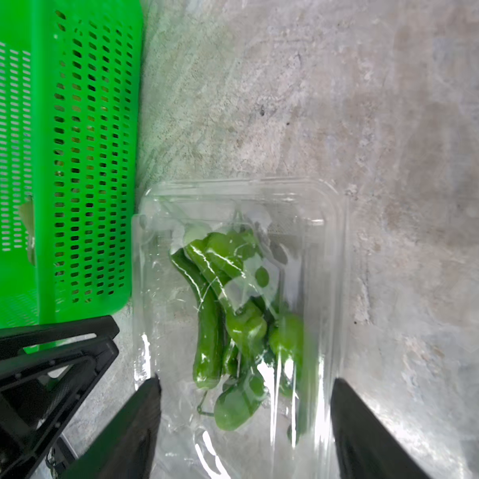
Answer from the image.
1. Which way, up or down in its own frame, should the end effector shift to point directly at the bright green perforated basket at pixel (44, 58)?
up
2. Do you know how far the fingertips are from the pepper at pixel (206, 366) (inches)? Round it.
3 in
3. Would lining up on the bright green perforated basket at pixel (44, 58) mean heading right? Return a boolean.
false
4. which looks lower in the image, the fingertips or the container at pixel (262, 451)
the container at pixel (262, 451)
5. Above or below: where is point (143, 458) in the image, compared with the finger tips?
below
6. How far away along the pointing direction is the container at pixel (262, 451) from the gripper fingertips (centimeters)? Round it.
6 cm
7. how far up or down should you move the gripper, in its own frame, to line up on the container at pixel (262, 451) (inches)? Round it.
down 6 in
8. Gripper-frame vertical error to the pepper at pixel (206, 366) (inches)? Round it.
down 2 in
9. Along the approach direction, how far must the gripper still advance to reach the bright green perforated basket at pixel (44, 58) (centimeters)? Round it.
15 cm
